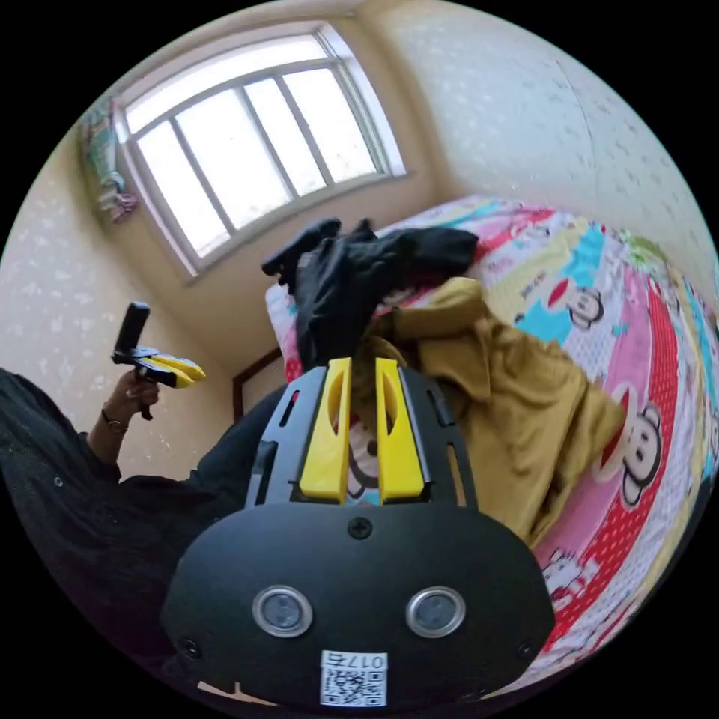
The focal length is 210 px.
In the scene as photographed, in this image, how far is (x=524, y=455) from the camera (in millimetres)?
185

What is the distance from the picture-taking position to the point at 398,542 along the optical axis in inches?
1.60

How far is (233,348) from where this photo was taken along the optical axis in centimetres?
137.0

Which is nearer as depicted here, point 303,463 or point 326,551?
point 326,551

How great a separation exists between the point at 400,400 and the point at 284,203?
58.55 inches

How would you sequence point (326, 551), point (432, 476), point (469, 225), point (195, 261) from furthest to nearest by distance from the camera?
point (195, 261)
point (469, 225)
point (432, 476)
point (326, 551)

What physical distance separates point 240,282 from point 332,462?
1.40m

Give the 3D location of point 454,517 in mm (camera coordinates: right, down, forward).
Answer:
(26, 41, 45)

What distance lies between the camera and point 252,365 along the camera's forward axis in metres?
1.55

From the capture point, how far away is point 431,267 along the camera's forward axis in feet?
1.45

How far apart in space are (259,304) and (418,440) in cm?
145.3

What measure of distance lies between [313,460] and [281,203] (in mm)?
1512

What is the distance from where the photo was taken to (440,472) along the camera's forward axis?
6.2cm

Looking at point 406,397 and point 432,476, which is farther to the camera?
point 406,397

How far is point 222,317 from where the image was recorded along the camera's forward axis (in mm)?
1192

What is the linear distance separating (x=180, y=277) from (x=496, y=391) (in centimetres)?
149.5

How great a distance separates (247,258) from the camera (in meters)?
1.06

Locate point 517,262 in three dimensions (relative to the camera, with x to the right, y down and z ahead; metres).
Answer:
(0.426, -0.281, 0.425)

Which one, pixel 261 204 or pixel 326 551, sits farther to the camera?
pixel 261 204

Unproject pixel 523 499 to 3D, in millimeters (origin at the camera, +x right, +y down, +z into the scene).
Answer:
(178, 142, 155)

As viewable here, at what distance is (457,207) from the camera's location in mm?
880

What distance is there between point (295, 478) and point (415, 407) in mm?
54

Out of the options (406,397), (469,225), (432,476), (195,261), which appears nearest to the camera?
(432,476)
